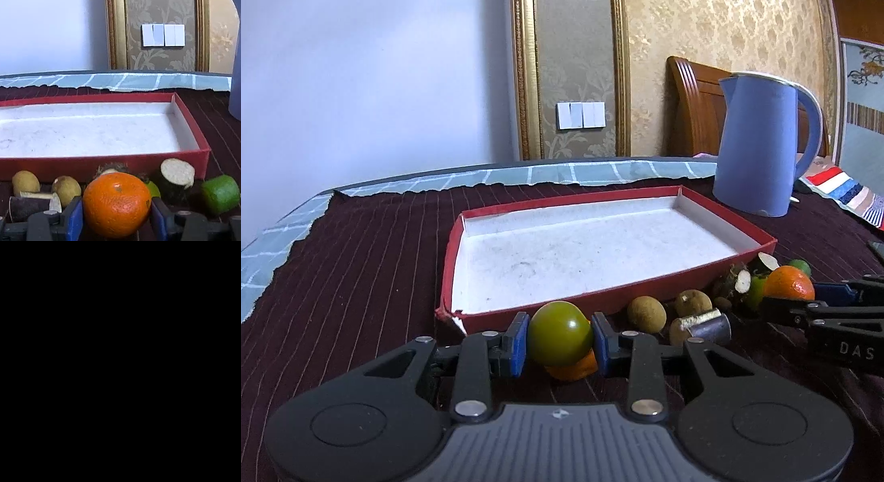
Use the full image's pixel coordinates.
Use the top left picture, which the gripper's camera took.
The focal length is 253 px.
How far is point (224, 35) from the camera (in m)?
0.955
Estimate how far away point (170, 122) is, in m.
0.361
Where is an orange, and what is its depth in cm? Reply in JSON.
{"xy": [117, 209], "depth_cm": 12.4}
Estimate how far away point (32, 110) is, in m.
0.404
